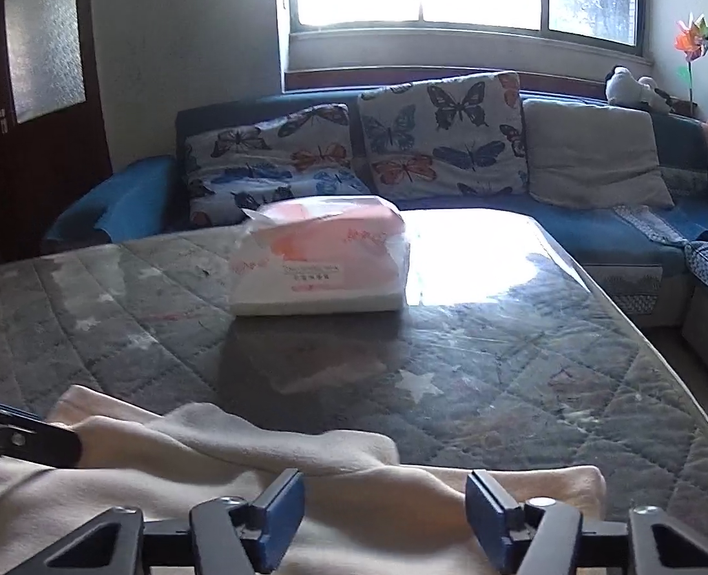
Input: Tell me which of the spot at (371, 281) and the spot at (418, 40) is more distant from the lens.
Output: spot at (418, 40)
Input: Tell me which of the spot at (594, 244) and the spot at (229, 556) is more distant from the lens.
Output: spot at (594, 244)
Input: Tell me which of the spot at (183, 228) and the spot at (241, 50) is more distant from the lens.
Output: spot at (241, 50)
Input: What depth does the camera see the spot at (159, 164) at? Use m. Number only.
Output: 1.60
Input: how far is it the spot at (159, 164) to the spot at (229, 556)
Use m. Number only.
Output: 1.75
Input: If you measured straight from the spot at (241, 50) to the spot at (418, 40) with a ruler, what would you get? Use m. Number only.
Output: 0.99
